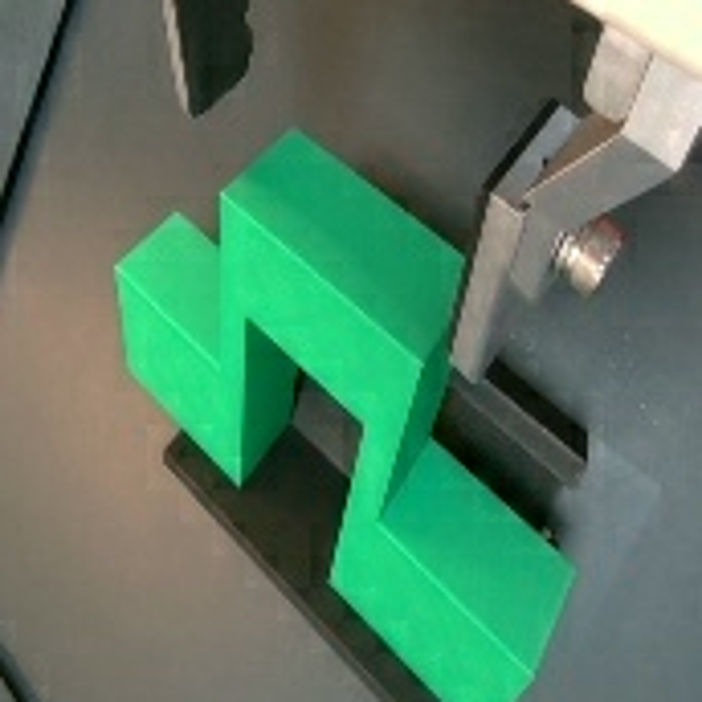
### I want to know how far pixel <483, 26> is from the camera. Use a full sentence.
The range from the camera to pixel <483, 26> is 8.9 inches.

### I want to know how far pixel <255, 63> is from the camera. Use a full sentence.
The range from the camera to pixel <255, 63> is 10.2 inches.

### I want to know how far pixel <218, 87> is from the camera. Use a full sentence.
The range from the camera to pixel <218, 87> is 6.3 inches.

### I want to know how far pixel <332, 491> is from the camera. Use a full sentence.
The range from the camera to pixel <332, 491> is 9.4 inches.

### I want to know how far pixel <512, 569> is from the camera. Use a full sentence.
The range from the camera to pixel <512, 569> is 7.3 inches.

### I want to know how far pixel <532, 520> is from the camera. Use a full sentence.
The range from the camera to pixel <532, 520> is 8.8 inches.

